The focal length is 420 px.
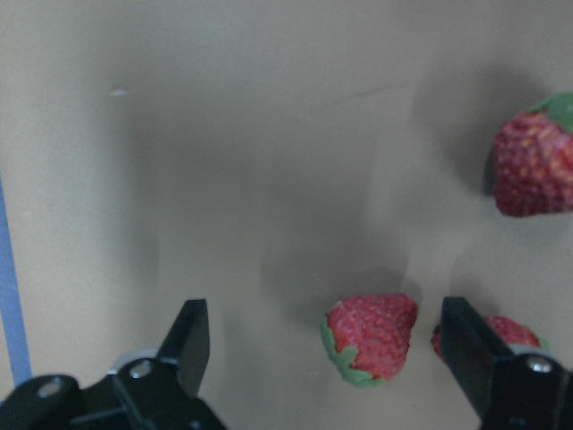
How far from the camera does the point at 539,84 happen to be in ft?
0.402

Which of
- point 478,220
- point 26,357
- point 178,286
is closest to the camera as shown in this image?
point 478,220

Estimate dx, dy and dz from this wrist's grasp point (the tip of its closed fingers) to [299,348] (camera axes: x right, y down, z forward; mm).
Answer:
(-9, 17, 14)

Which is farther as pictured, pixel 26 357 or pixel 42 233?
pixel 26 357

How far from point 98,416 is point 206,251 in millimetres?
70

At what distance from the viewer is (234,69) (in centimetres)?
12.8

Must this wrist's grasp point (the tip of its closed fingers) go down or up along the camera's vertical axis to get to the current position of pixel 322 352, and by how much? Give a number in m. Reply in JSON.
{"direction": "down", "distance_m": 0.019}

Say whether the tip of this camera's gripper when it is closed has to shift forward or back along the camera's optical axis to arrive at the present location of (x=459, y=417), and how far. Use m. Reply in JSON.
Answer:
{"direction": "forward", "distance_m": 0.023}

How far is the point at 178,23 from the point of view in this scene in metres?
0.124

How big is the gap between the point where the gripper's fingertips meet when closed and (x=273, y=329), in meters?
0.024

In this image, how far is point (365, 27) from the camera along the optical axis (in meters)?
0.120

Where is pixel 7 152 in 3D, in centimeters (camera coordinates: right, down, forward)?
(-10.1, -2.1, 14.7)

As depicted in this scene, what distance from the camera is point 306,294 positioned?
0.161 meters

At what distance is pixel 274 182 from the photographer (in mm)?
142

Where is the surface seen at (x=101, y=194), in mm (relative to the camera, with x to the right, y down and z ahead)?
(-69, -7, 150)

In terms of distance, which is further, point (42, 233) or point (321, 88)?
point (42, 233)

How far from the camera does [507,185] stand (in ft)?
0.383

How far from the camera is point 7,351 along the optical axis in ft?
0.619

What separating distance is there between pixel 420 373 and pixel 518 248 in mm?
66

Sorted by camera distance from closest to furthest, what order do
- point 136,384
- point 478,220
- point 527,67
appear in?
point 136,384 < point 527,67 < point 478,220

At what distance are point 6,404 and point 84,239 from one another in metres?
0.079

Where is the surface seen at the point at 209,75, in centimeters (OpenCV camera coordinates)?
(-2.6, -4.2, 13.0)

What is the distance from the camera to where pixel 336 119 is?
0.132m

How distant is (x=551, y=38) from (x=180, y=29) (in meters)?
0.106

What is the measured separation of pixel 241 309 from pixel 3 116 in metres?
0.108

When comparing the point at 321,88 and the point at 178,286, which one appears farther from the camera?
the point at 178,286

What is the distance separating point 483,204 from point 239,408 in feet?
0.449
